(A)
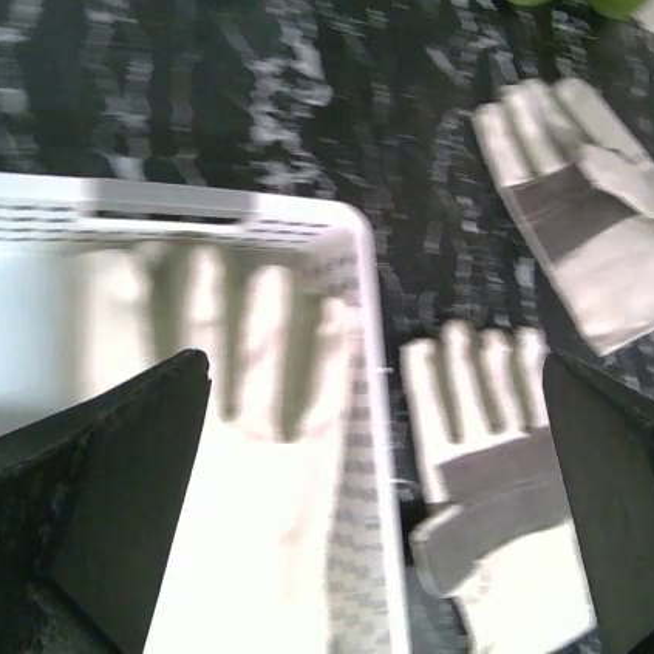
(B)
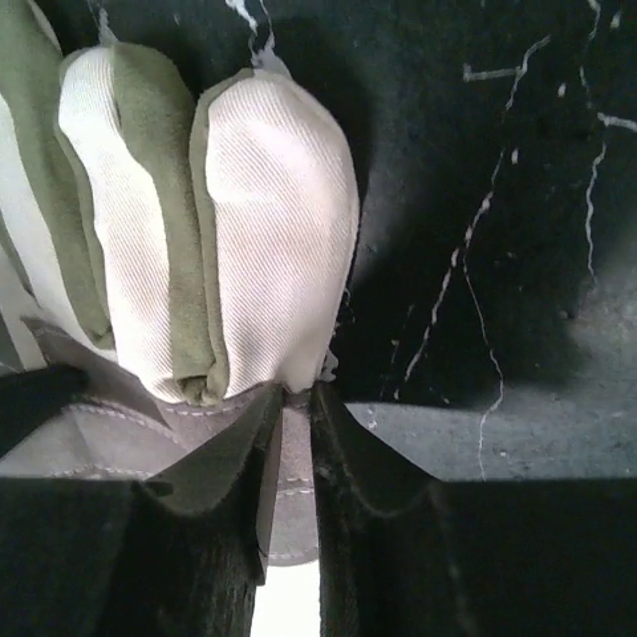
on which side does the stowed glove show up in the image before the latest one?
Right
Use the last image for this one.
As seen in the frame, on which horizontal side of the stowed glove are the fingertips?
Right
